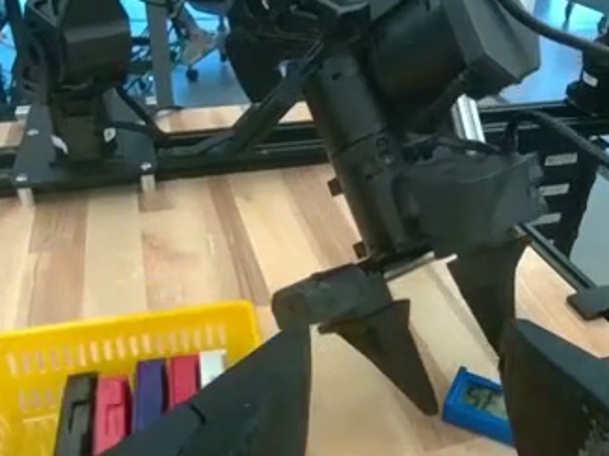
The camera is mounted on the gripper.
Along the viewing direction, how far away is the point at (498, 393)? It's 35.3 centimetres away.
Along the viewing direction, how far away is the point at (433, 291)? It's 46.0 centimetres away.
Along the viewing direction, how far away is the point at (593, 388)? It's 7.3 centimetres away.
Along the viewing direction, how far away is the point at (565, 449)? It's 7.7 centimetres away.
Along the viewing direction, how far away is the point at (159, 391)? It's 32.4 centimetres away.
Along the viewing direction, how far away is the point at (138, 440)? It's 6.5 centimetres away.
